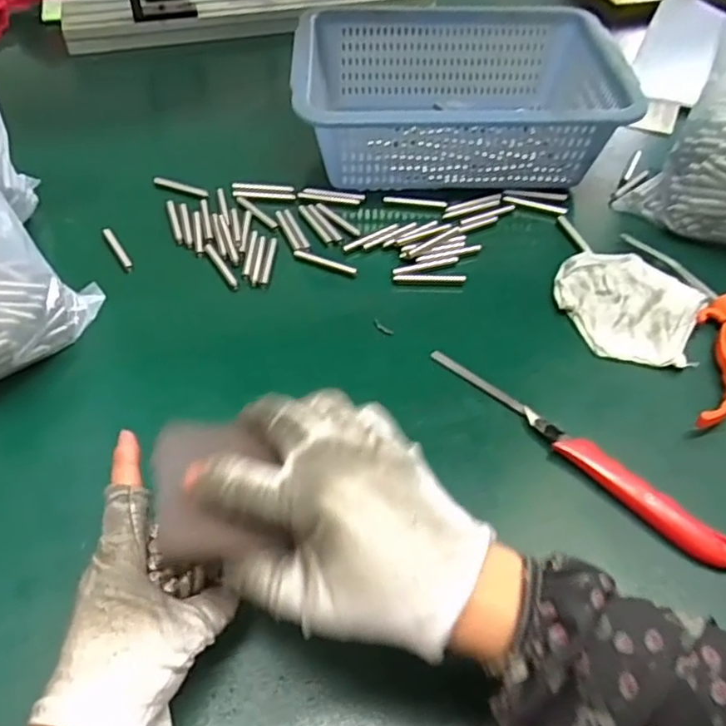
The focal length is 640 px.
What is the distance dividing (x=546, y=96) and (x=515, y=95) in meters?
0.03

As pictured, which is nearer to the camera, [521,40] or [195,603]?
[195,603]

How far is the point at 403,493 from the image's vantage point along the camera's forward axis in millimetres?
287

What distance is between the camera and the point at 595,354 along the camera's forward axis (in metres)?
0.49

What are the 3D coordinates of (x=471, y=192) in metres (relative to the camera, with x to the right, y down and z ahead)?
(0.106, -0.166, 0.627)

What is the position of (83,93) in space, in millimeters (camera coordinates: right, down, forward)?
(-365, -351, 831)

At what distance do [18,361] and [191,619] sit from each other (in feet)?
0.79

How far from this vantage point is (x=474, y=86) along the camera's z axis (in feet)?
2.36

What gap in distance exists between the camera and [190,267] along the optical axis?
53.7 centimetres

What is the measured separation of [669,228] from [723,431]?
0.23 meters

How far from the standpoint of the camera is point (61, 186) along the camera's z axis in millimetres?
621

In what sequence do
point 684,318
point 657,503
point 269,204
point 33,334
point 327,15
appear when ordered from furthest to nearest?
point 327,15 > point 269,204 > point 684,318 > point 33,334 > point 657,503

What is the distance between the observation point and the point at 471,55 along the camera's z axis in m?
0.71

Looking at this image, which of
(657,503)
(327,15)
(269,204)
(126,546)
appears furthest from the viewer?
(327,15)

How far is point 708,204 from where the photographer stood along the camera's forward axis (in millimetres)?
546

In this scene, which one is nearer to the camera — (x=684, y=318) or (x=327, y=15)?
(x=684, y=318)

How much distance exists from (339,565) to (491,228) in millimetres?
390

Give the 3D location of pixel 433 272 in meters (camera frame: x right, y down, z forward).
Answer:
(0.059, -0.076, 0.542)

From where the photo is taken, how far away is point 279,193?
0.61 metres

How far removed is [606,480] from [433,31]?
53.0 centimetres

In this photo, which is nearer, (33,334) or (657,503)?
(657,503)

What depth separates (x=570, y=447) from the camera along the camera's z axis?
16.26 inches

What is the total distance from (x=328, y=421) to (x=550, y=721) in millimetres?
154
